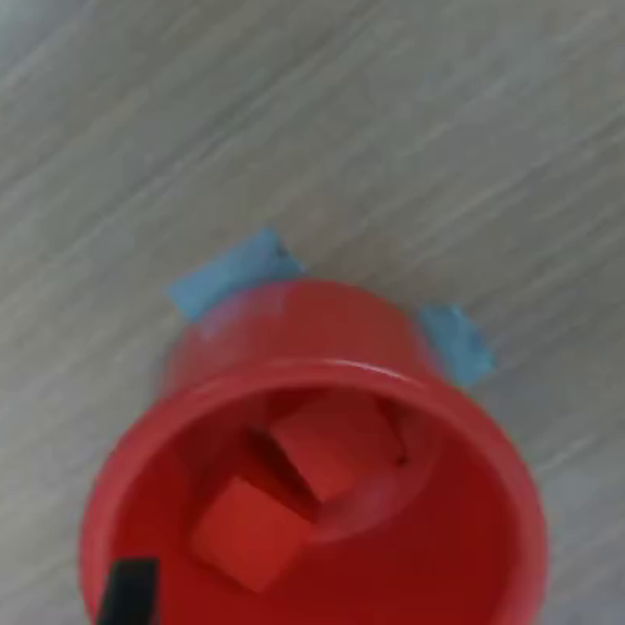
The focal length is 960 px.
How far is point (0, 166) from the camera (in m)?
0.250
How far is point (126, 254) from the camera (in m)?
0.256
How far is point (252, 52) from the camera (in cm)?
23.9
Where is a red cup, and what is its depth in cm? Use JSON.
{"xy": [440, 545], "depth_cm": 24.8}
